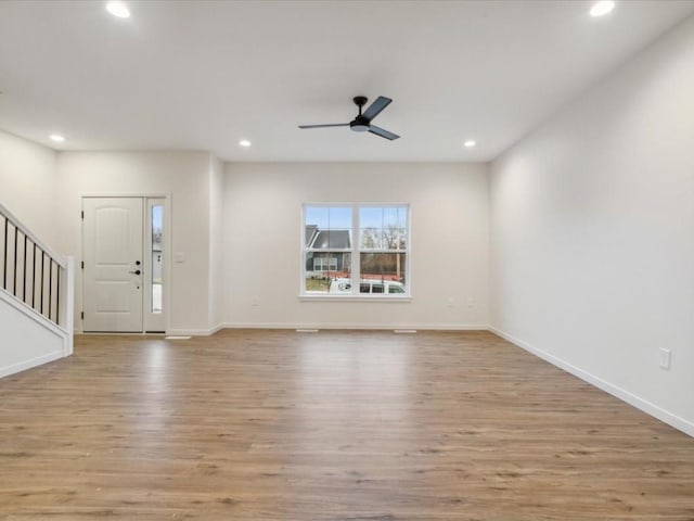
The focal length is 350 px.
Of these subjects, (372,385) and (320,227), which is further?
(320,227)

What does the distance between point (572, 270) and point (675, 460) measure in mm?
2000

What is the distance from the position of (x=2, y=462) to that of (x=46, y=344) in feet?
7.96

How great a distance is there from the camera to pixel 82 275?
215 inches

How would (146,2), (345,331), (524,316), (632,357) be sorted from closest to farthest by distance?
(146,2) → (632,357) → (524,316) → (345,331)

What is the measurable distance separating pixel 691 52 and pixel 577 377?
9.24 ft

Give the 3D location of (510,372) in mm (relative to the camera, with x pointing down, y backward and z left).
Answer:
(1175, -3695, -1708)

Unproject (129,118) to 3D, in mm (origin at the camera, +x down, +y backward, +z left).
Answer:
(-1672, -4172, 2569)

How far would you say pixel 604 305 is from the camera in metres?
3.20

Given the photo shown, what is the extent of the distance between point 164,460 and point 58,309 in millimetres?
3283

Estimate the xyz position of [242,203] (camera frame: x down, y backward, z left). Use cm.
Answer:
(-97, -599, 178)

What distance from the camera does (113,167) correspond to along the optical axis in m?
5.45

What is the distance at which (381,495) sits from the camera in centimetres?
173

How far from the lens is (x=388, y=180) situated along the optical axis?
19.7ft

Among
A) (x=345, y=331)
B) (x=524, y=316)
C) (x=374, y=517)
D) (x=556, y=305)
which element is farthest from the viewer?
(x=345, y=331)

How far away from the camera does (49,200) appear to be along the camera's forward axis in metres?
5.35

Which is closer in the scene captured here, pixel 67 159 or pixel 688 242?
pixel 688 242

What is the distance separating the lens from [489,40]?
8.68 ft

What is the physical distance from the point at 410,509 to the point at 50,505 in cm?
168

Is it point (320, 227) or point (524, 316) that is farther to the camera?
point (320, 227)

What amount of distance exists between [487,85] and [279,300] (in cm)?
432

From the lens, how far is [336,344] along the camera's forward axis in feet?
15.9

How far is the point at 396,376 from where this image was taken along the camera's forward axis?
3535 millimetres
